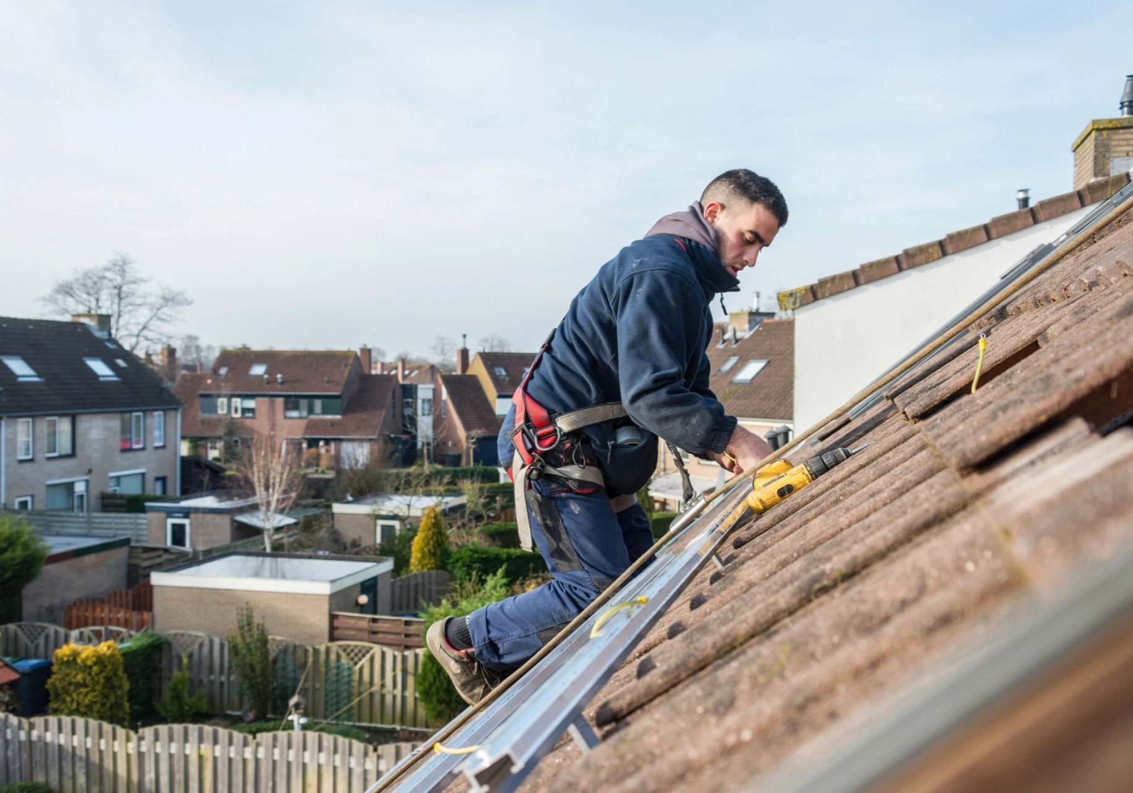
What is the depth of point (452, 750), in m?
2.207
